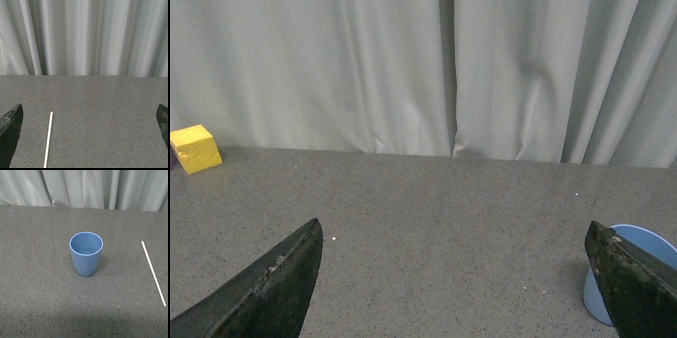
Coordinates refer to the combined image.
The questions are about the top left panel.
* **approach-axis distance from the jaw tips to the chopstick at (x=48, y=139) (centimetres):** 19.1
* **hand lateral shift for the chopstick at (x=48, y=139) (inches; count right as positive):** -2.8
